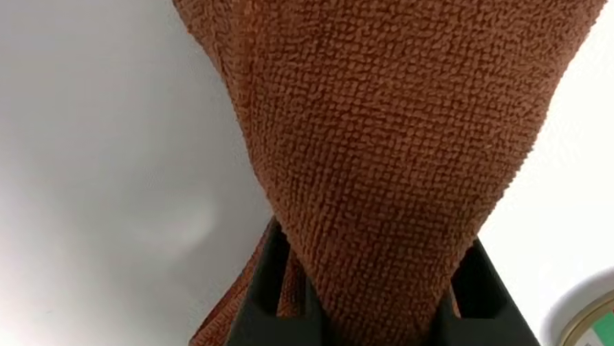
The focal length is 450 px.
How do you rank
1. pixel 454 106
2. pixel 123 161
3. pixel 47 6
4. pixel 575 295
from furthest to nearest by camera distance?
pixel 575 295, pixel 123 161, pixel 47 6, pixel 454 106

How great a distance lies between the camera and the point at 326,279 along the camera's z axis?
0.262 feet

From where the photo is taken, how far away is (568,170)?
0.426 ft

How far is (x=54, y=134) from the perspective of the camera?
12.7 cm

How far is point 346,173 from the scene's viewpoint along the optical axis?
72mm

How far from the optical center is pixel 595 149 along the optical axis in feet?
0.41

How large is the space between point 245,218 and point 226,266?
22 millimetres

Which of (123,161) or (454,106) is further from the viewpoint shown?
(123,161)

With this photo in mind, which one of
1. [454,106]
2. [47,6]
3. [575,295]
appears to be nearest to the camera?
[454,106]

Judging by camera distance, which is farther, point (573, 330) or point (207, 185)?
point (573, 330)

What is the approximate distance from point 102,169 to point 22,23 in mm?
42

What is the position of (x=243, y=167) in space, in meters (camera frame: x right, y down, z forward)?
(-0.019, -0.001, 0.131)

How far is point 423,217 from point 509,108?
0.02 m

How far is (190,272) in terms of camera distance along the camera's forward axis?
0.15 metres

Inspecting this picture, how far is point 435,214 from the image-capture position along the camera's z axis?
7.3cm

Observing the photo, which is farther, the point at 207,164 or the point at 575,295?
the point at 575,295

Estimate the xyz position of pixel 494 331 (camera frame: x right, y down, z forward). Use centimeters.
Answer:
(3.4, 2.8, 7.7)

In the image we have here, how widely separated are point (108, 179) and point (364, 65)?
0.10 m

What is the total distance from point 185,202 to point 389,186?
84 mm

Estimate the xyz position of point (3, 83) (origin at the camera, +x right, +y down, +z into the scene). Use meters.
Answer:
(-0.079, -0.023, 0.120)

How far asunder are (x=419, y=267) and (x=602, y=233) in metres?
0.10

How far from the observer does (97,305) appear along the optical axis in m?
0.16

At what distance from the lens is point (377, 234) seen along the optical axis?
0.244ft
